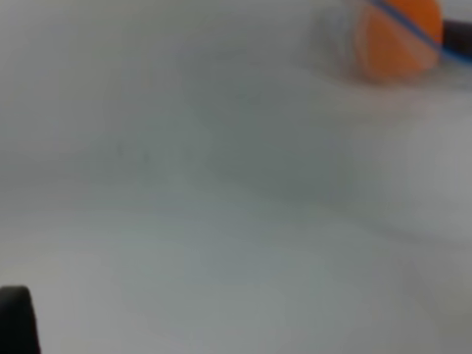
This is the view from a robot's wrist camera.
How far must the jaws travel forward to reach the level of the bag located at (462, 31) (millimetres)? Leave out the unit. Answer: 407
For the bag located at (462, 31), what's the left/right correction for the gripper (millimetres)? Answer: right: 175
